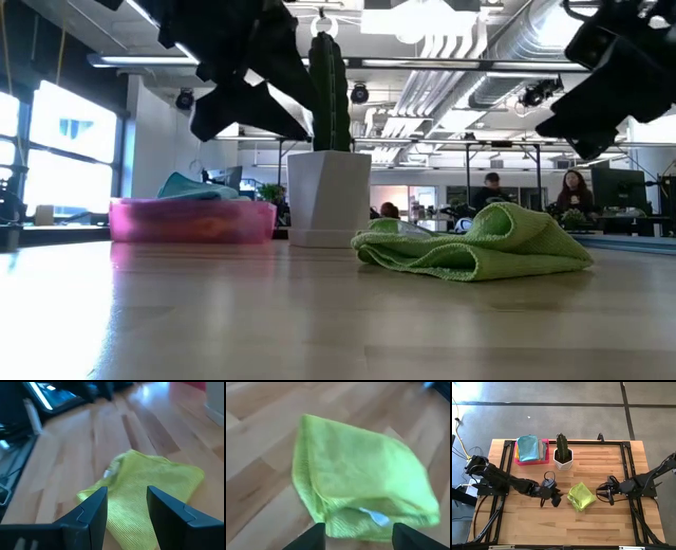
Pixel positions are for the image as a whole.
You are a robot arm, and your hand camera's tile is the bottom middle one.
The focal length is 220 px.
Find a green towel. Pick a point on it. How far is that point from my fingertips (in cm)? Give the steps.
Where the fingertips would meet: pixel (362, 534), depth ~ 11.0 cm
Green towel: pixel (361, 473), depth ~ 27.0 cm
Ahead = object depth - fingertip depth = 27.0 - 11.0 = 16.0 cm
Right of the fingertips ~ 1.3 cm
Down from the fingertips ~ -4.6 cm
Distance = sqrt(ahead**2 + right**2 + down**2) = sqrt(16.0**2 + 1.3**2 + (-4.6)**2) = 16.7 cm
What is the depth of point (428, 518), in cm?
27.5
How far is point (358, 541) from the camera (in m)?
0.248
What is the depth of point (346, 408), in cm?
33.1
